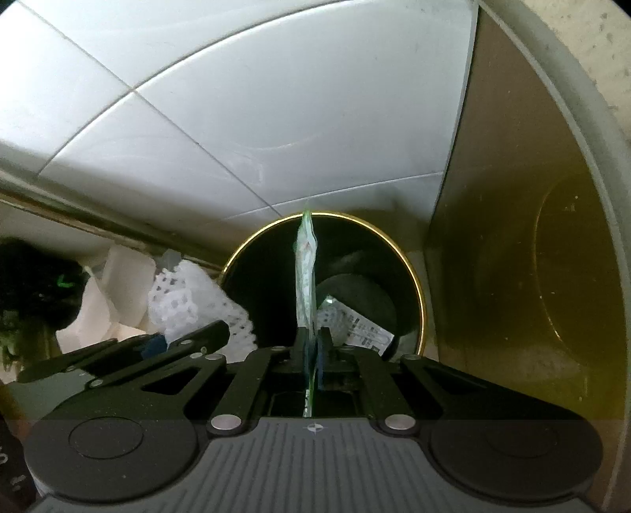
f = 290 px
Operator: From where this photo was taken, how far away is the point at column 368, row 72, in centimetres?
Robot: Its depth is about 16.8 cm.
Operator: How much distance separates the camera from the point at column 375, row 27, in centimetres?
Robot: Its depth is about 12.8 cm.
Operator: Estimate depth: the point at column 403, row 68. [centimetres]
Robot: The depth is 16.4 cm.
